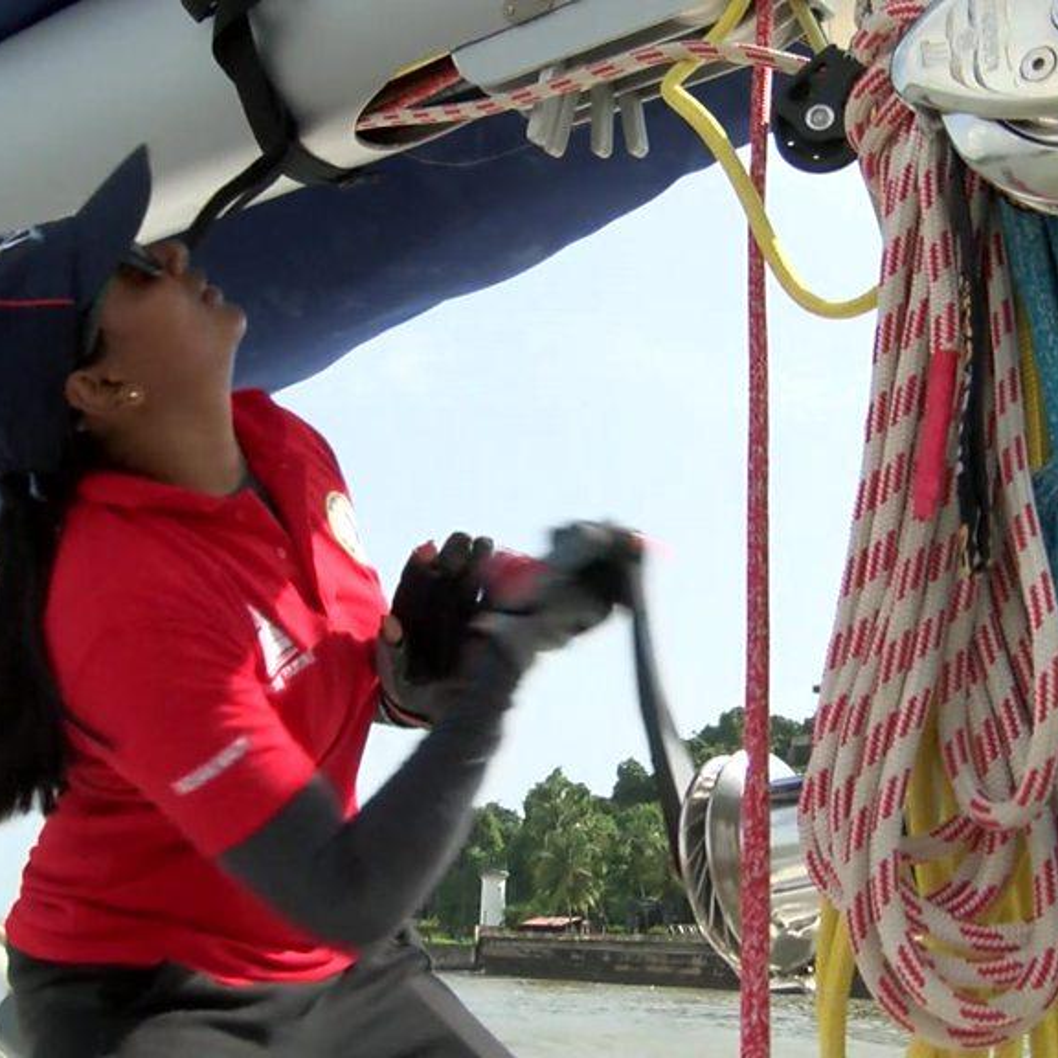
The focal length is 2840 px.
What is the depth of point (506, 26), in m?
2.198
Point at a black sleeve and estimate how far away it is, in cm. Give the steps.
Location: (386, 829)
Opposite edges: (289, 919), (518, 678)
Size in pixels = sqrt((518 - 289)^2 + (919 - 678)^2) = 332 px
Actual size: about 23.7 cm
Distance = focal length * actual size / size in pixels = 2840 * 23.7 / 332 = 202.7 cm
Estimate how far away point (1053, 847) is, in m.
1.701
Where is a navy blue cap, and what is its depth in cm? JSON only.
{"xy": [30, 326], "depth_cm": 218.3}
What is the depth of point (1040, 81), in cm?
166.6
